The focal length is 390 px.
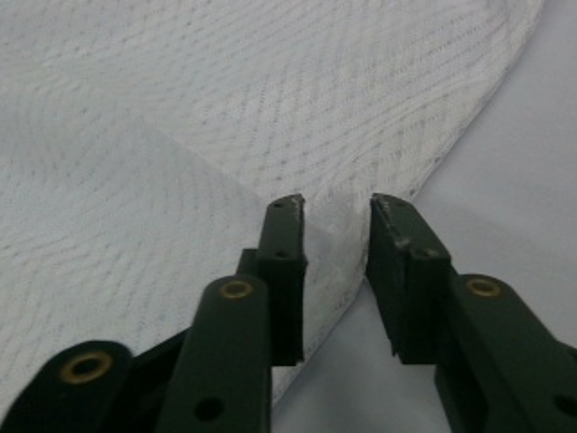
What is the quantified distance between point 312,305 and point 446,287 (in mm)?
36

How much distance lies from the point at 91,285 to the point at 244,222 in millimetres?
51

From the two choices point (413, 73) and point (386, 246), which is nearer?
point (386, 246)

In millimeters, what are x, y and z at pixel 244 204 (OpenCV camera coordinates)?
(-13, -4, 121)

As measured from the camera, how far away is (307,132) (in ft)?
0.429

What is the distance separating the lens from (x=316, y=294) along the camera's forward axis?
0.323 ft

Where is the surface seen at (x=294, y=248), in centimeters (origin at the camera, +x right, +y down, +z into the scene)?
(0.1, 0.6, 7.8)

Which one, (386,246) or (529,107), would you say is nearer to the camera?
(386,246)

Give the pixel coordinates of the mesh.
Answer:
(159, 116)

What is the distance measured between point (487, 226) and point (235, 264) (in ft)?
0.241

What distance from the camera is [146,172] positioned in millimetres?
148

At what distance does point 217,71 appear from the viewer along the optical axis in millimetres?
162

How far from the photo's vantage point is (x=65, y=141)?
0.161 m

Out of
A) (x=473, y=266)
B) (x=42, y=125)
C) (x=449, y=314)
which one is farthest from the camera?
(x=42, y=125)

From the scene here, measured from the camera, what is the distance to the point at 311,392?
0.106 meters

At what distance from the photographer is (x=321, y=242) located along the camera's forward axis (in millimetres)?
105

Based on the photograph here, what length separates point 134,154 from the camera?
15.1 centimetres

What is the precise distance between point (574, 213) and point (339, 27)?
0.106m
